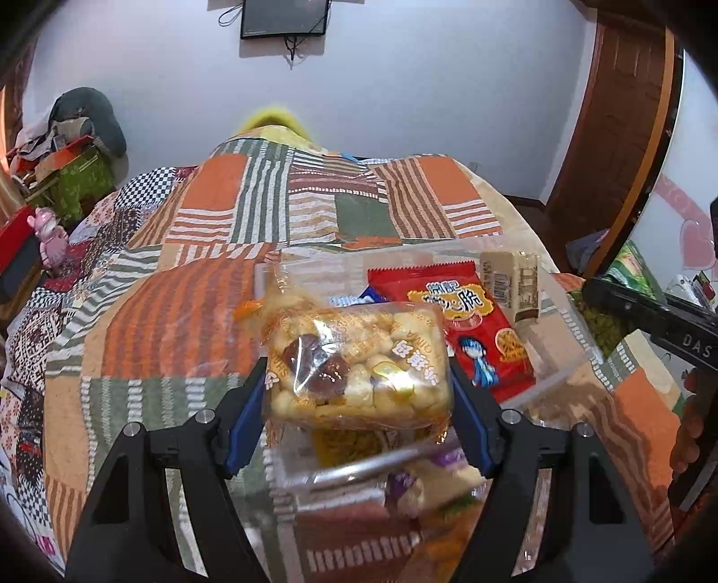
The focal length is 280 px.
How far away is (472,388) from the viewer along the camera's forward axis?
8.7 centimetres

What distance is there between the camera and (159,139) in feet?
3.323

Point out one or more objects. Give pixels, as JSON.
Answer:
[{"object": "clear-wrapped puffed-rice cake", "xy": [359, 363]}]

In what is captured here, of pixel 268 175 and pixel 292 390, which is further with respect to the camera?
pixel 268 175

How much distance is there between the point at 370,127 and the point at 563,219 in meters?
1.642

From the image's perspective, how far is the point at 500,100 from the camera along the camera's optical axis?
4.160 ft

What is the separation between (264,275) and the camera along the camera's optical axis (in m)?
0.186

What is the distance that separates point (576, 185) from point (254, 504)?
2.393 m

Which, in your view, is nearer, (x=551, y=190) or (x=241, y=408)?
(x=241, y=408)

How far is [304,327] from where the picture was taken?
0.102 m

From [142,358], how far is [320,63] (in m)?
1.425

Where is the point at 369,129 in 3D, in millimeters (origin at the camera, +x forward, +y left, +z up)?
(1329, -50, 881)

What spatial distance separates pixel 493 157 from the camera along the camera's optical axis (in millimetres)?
1592

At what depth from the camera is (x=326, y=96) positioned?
1.141 metres

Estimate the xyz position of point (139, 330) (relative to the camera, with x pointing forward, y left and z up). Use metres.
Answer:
(0.193, 0.205, -0.038)

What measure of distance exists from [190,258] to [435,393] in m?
0.417

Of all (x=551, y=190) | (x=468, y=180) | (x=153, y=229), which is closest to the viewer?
(x=153, y=229)

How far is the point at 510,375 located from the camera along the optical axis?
0.139m
